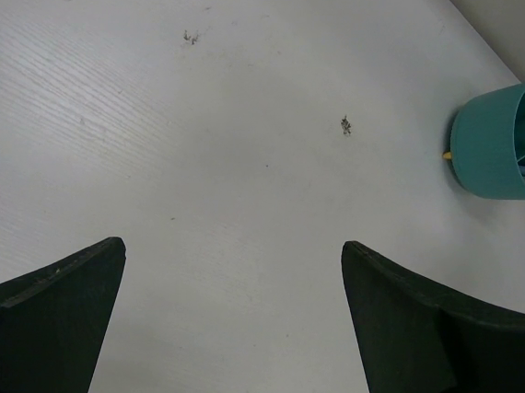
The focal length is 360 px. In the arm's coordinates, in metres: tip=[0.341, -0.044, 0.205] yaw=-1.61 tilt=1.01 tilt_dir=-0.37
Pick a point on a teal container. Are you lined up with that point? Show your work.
Teal container: pixel (496, 134)
Going straight down, the gripper lands at: (138, 232)
Error right in the picture ≈ 0.390 m
Error up in the picture ≈ 0.113 m
Picture right, in the arm's axes = (cos(yaw), sin(yaw)) = (cos(-1.61), sin(-1.61)) = (-0.039, -0.999)
Picture up, in the arm's axes = (-sin(yaw), cos(yaw)) = (0.999, -0.039)
Move = error right * picture right + error up * picture up = 0.390 * (-0.039, -0.999) + 0.113 * (0.999, -0.039) = (0.098, -0.394) m
Target = tip + move = (0.341, -0.044) + (0.098, -0.394) = (0.439, -0.438) m
Distance to move = sqrt(0.098^2 + (-0.394)^2) = 0.406 m
Lined up (within 0.02 m)? 0.406 >= 0.02, so no
